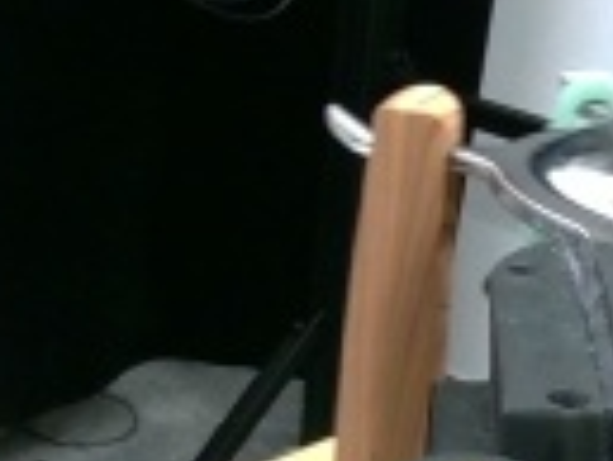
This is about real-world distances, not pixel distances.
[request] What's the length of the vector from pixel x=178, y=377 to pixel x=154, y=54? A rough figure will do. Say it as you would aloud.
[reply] sixty-one centimetres
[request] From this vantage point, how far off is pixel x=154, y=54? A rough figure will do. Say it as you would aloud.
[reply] one hundred fifty-eight centimetres
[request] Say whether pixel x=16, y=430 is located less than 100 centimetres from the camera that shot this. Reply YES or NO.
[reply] NO
